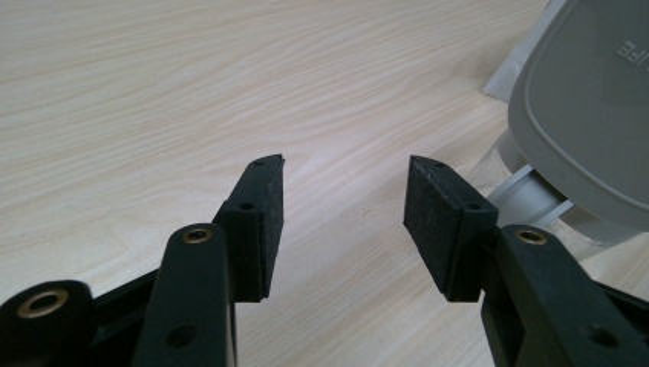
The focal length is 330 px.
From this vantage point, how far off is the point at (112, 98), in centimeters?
24.5 cm
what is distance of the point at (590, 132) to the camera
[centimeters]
11.3 cm
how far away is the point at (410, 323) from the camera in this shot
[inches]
7.2 in
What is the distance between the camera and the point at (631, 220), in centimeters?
11.2 cm
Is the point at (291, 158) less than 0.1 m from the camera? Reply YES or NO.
NO
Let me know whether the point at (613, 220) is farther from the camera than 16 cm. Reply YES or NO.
NO
